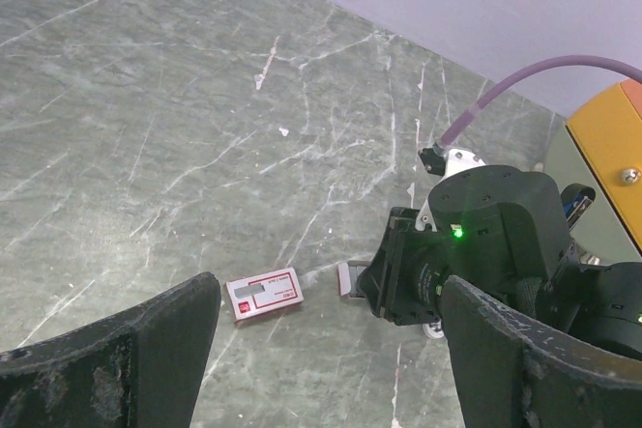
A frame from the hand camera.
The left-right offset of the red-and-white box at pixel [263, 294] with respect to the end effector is 0.074 m to the left.
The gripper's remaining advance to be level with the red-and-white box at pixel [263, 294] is 0.126 m.
